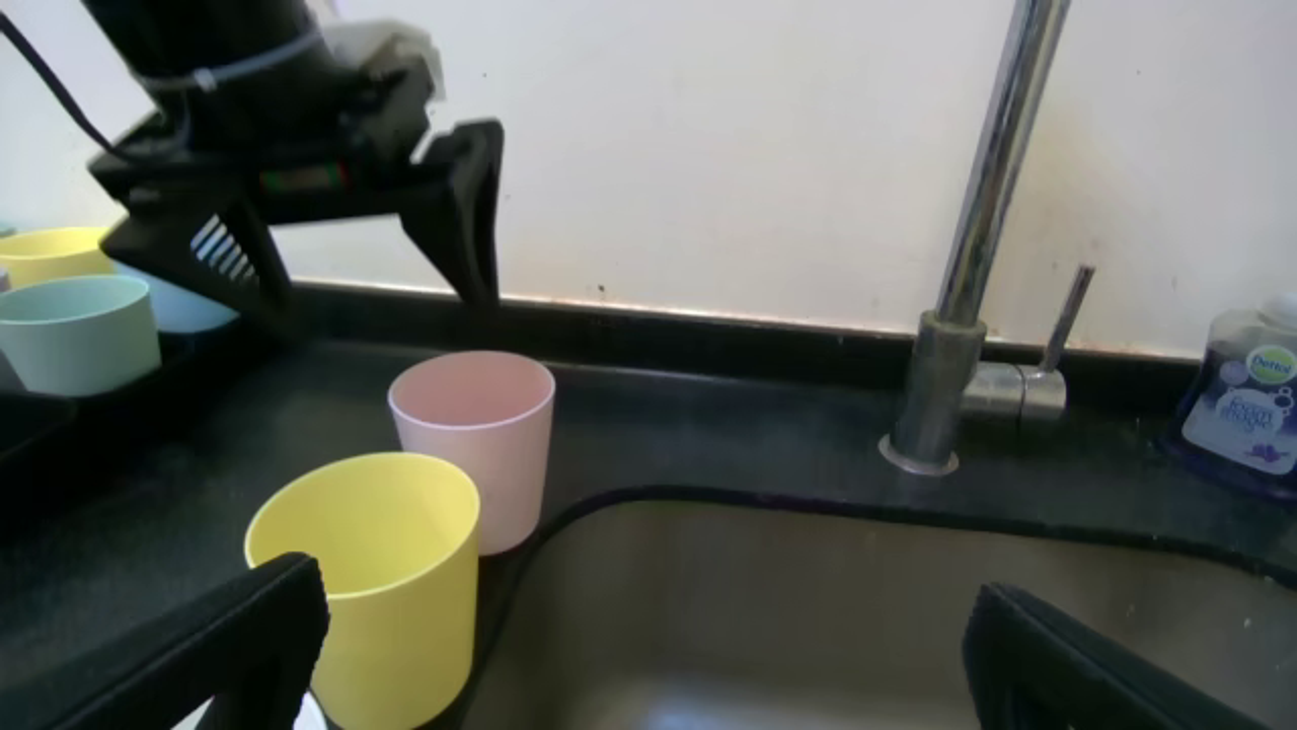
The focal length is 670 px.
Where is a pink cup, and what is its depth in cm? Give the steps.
Pixel: (477, 434)
Opposite edges: (402, 442), (547, 460)
Size in pixels = √((547 − 402)² + (460 − 442)²) = 146 px
True size ≈ 6.5 cm
Distance from the camera = focal length × true size ÷ size in pixels = 670 × 6.5 ÷ 146 = 29.8 cm
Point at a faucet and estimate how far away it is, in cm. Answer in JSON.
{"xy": [973, 305], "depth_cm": 36.7}
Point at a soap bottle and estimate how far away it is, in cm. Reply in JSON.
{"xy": [1247, 396], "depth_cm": 39.5}
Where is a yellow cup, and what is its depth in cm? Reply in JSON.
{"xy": [375, 568], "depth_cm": 26.4}
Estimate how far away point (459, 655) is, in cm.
24.0
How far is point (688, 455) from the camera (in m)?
0.407
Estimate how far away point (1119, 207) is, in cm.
43.8
